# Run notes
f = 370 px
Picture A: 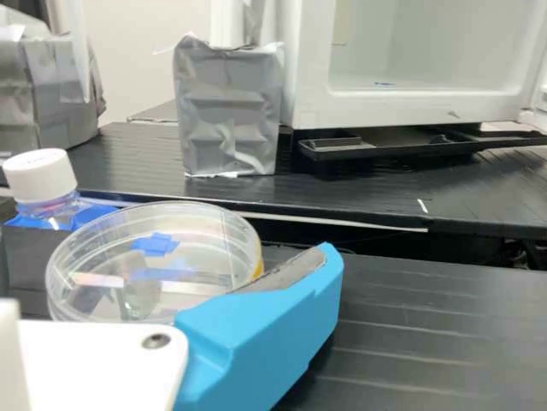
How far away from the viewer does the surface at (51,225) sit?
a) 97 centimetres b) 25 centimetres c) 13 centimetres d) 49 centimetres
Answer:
b
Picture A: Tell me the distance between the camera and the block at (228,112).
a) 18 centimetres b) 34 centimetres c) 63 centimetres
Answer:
b
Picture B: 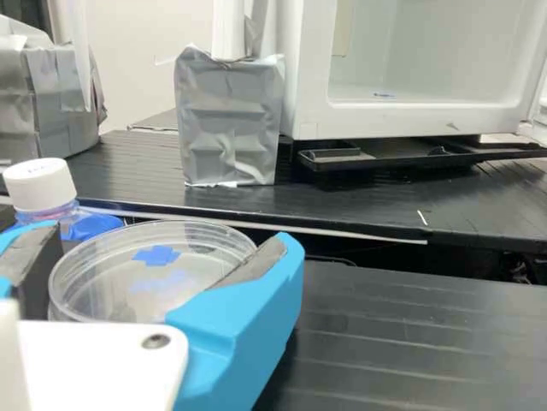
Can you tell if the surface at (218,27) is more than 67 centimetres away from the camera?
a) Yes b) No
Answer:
b
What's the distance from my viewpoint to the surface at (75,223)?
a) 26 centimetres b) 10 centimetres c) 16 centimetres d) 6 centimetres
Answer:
a
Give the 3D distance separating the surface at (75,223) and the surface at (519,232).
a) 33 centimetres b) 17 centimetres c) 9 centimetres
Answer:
a
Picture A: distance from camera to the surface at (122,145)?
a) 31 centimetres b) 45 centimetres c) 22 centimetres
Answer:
b
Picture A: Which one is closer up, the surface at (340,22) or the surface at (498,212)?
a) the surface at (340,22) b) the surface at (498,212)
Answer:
b
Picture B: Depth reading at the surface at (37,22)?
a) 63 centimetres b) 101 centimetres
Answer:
b
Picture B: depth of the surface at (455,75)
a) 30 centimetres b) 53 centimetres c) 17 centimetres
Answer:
b
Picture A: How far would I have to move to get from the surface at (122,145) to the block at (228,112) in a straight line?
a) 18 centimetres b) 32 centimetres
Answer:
a
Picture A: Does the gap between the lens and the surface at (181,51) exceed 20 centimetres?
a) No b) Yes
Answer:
b
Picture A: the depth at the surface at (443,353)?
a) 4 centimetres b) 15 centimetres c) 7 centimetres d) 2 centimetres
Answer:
b
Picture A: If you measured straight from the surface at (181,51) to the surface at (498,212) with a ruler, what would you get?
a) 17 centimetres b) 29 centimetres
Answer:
b
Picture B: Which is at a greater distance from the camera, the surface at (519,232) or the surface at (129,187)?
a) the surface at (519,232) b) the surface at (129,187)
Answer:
b
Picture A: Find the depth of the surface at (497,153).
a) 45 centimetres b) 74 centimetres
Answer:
a
